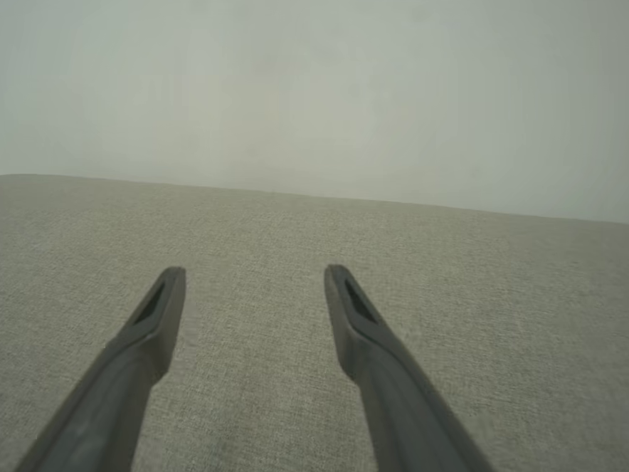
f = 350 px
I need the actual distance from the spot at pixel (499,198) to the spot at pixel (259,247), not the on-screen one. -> I get 15.1 inches.
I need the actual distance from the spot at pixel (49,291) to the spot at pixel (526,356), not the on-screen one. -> I get 12.5 inches.
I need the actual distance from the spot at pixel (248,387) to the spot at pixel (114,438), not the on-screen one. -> I get 5.1 inches.
